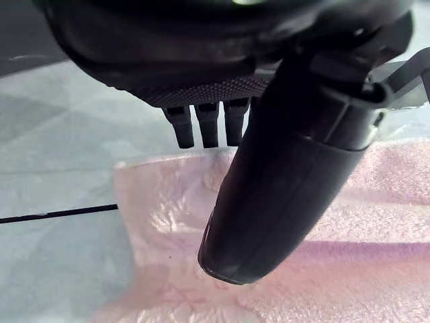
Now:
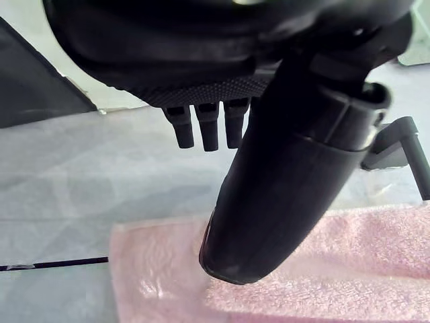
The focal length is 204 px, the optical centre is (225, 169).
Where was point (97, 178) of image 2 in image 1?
[98, 127]
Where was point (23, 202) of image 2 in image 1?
[25, 155]
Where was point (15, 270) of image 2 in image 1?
[30, 220]
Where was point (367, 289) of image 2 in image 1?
[389, 214]
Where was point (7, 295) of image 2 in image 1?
[21, 244]
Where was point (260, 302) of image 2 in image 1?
hidden
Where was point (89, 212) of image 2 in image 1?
[94, 161]
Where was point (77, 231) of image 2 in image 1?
[84, 180]
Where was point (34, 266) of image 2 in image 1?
[48, 215]
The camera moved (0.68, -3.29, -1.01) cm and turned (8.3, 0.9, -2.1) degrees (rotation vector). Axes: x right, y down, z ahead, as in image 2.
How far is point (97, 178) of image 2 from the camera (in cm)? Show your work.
Same point in image 1: (98, 127)
Lens distortion: small
Corrected for the turn = (98, 127) rotated by (-8.3, -0.9, 2.1) degrees = (97, 152)
Disparity in y = 152 − 178 = -26 px
Pixels from centre = 152 − 169 = -17 px
Depth = (focal length × move down − pixels from centre × move ahead) / disparity = (204 × (-3.29) − (-17) × (-1.01)) / (-26) = (-671.16 − 17.17) / (-26) = -688.33 / (-26) = 26.5 cm
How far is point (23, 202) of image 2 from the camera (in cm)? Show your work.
Same point in image 1: (25, 155)
Lens distortion: small
Corrected for the turn = (25, 155) rotated by (-8.3, -0.9, 2.1) degrees = (19, 177)
Disparity in y = 177 − 202 = -25 px
Pixels from centre = 177 − 169 = 8 px
Depth = (focal length × move down − pixels from centre × move ahead) / disparity = (204 × (-3.29) − 8 × (-1.01)) / (-25) = (-671.16 − (-8.08)) / (-25) = -663.08 / (-25) = 26.5 cm
